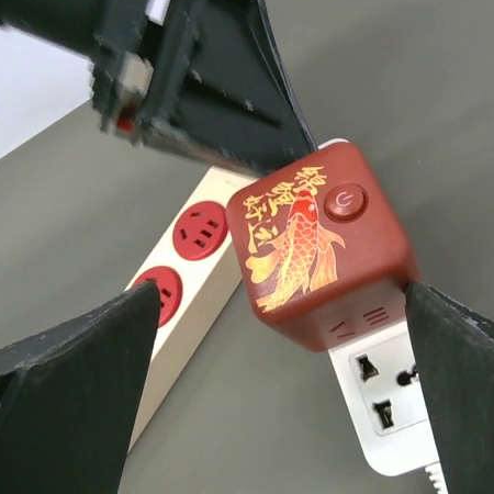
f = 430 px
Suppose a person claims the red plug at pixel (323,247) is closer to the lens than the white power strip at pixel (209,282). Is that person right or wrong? Right
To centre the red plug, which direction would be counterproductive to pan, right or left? Left
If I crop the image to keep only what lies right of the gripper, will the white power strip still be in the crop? No
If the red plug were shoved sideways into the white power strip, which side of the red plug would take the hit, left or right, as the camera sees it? Left
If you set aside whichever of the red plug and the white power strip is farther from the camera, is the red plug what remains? Yes
